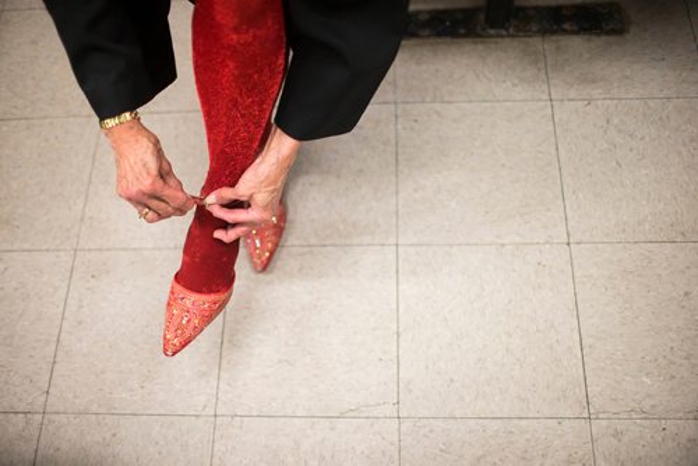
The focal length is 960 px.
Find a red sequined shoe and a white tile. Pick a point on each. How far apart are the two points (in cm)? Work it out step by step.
Red sequined shoe: pixel (189, 316), depth ≈ 135.5 cm
White tile: pixel (489, 332), depth ≈ 149.6 cm
Difference across the image ≈ 44.8 cm
Depth difference = 149.6 − 135.5 = 14.1 cm
Distance = √(difference across the image² + depth difference²) = √(44.8² + 14.1²) = 47.0 cm
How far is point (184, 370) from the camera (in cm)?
150.0
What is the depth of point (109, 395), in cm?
149.3
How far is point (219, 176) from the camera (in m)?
1.295
